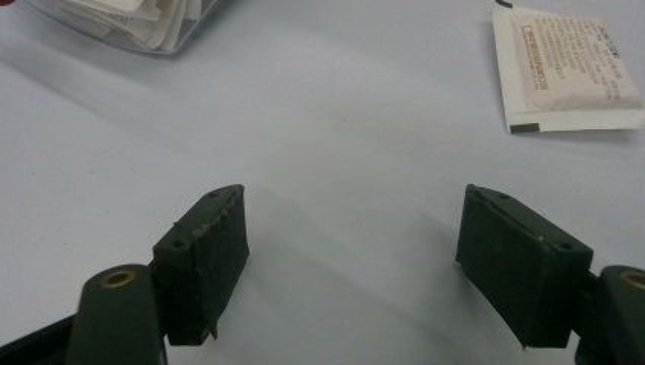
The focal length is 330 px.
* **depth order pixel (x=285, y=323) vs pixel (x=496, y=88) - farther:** Pixel (x=496, y=88).
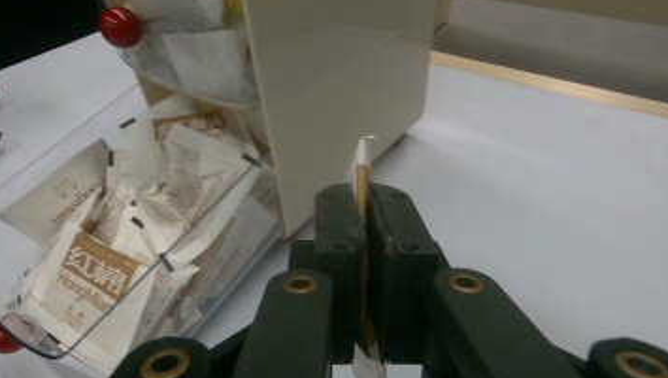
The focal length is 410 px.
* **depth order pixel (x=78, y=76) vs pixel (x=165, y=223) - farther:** Pixel (x=78, y=76).
